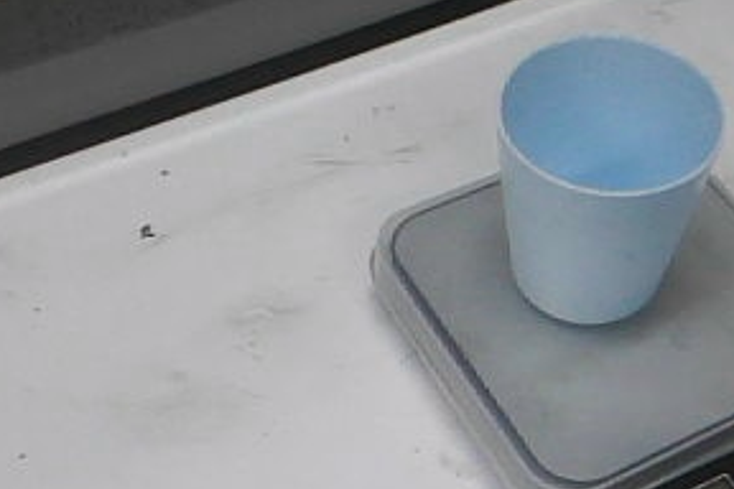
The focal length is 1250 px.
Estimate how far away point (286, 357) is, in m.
0.497
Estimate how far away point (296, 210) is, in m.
0.545
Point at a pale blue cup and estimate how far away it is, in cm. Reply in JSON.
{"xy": [612, 120], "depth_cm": 44.1}
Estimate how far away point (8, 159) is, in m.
0.556
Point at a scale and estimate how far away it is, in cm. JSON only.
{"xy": [674, 439], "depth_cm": 43.4}
